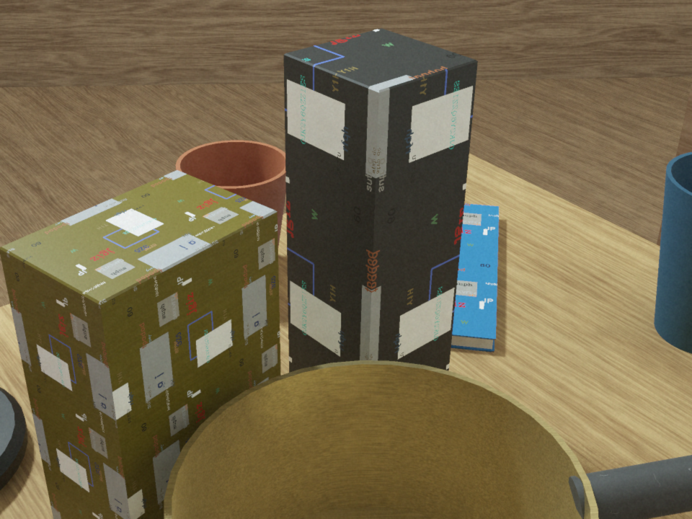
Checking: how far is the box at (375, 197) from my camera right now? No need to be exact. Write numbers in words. Four hundred forty-one millimetres.
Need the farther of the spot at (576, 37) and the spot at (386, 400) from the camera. The spot at (576, 37).
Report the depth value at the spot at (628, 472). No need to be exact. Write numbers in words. Three hundred seventy-six millimetres.
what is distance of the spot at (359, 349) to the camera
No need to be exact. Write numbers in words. Four hundred ninety-four millimetres.
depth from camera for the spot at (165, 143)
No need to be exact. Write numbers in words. Three thousand one hundred sixty-three millimetres.
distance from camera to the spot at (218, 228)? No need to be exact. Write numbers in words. Four hundred one millimetres.
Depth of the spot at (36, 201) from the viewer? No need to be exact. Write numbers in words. Two thousand seven hundred seventy-eight millimetres.
